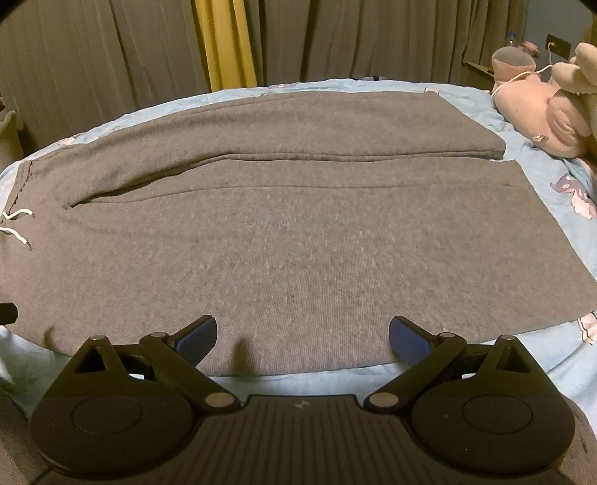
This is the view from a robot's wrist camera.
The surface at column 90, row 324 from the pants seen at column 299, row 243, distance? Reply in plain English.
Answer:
Best guess: 21.2 cm.
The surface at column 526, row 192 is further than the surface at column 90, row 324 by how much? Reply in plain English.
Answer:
The surface at column 526, row 192 sits 9.5 cm further back.
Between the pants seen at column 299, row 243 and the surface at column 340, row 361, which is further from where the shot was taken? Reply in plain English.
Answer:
The pants seen at column 299, row 243 is further away.
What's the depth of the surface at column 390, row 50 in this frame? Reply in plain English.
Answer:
106.7 cm, roughly.
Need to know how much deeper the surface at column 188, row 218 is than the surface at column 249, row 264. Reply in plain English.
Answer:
It's 4.1 cm farther away.
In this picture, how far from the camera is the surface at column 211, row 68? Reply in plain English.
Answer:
I'd estimate 102.1 cm.
